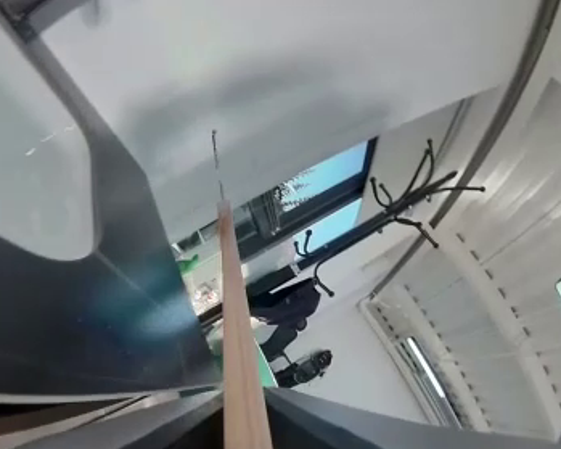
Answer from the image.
From the lens, the spot at (470,230) is about 7.2 ft away.
The straight-line distance between the spot at (391,385) and the spot at (386,166) is 13.8 ft.
Relative to the camera, the spot at (391,385) sits at a depth of 12.3 ft.
The depth offset of the spot at (418,393) relative to the spot at (272,298) is 9.0 ft.
From the spot at (418,393) to the spot at (470,230) it is 10.5 ft.
In the real scene, the spot at (97,119) and the spot at (373,335) are separated by 16.9 ft, point to point.
Seen from the camera, of the spot at (373,335) and the spot at (386,166) the further one is the spot at (373,335).
